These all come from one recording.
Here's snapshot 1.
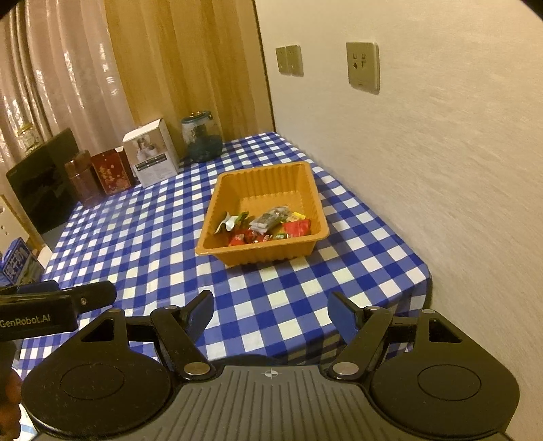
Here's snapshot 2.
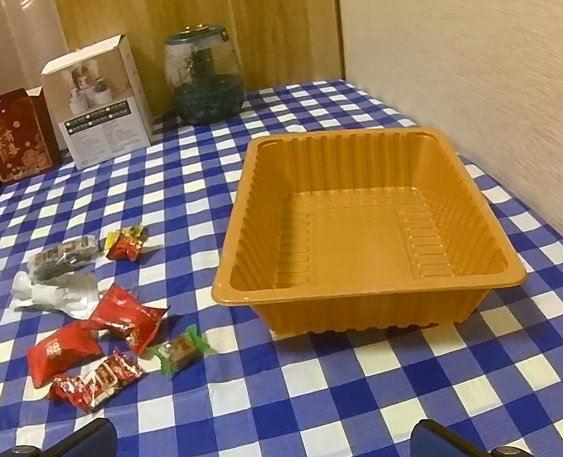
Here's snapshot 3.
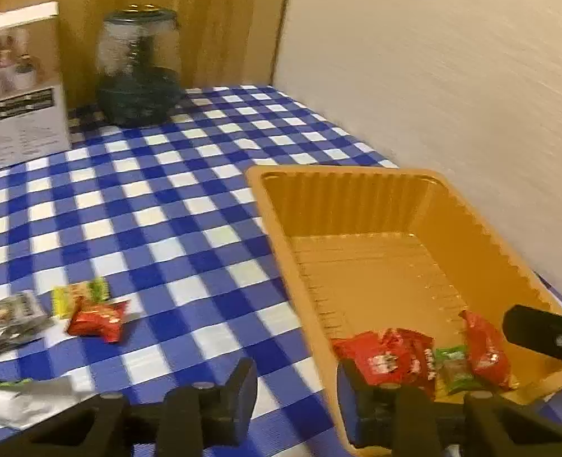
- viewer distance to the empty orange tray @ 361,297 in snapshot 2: 29.3 cm
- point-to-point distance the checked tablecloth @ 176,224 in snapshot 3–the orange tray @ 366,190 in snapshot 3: 18.9 cm
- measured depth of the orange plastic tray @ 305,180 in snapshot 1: 52.6 cm
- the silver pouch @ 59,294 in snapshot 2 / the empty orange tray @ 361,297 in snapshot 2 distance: 29.1 cm
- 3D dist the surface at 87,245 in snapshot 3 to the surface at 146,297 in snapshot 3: 9.1 cm
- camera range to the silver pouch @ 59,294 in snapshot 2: 39.9 cm
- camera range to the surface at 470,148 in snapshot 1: 22.5 cm
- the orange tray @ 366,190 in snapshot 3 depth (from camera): 40.5 cm
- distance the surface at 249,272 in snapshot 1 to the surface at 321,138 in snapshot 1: 40.2 cm
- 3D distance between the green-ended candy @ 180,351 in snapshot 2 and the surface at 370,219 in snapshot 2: 23.9 cm
